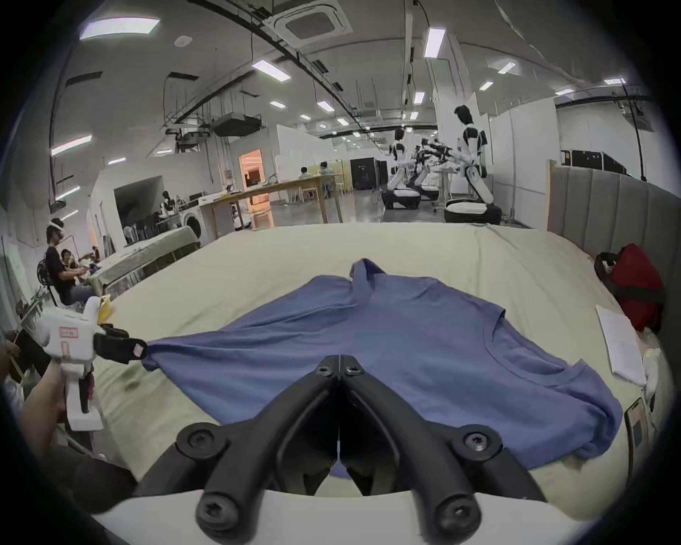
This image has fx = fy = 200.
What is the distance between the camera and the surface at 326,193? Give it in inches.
The surface at 326,193 sits about 260.4 inches away.

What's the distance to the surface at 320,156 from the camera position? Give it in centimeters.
It's roughly 811.3 centimeters from the lens.

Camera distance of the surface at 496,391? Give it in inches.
About 6.4 inches.

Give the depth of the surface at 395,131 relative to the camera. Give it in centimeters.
Close to 304.2 centimeters.

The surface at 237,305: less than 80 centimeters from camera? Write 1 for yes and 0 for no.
1

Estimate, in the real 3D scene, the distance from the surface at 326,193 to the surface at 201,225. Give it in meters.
Estimated: 5.023 meters.

